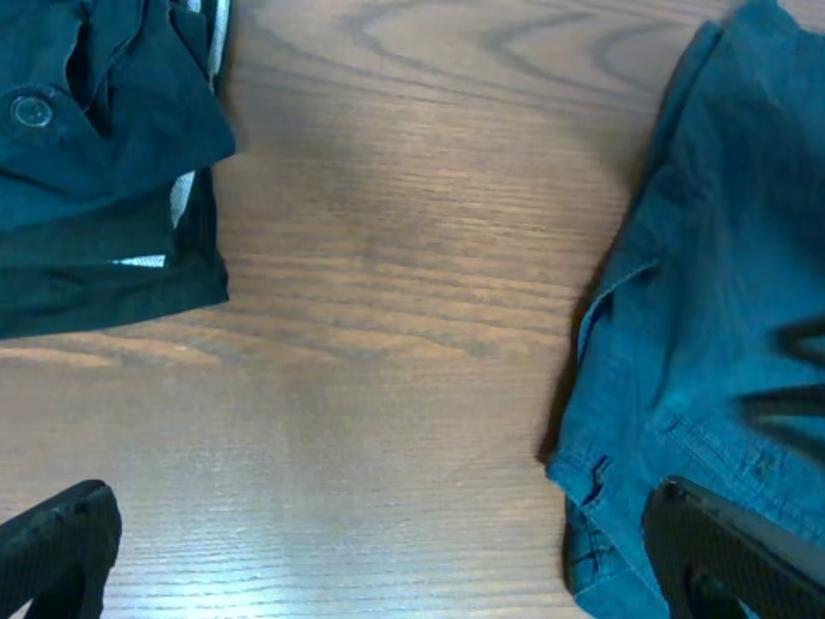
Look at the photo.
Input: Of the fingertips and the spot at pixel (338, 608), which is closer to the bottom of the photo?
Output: The spot at pixel (338, 608) is nearer the bottom of the photo than the fingertips.
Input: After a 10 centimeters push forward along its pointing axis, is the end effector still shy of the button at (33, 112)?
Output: yep
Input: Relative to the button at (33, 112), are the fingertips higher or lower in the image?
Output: The fingertips are lower in the image.
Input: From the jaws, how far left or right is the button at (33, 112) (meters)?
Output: My estimate is 0.16 meters to the left.
